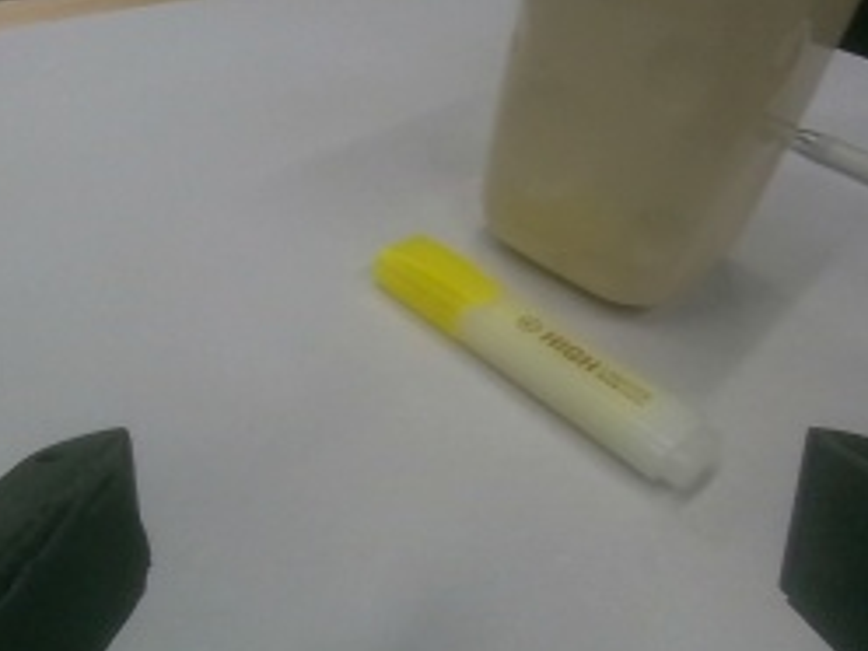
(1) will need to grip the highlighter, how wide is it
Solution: The highlighter: about 0.8 inches.
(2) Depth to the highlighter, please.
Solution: The depth is 8.0 inches.
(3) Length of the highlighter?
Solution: That's around 4.8 inches.
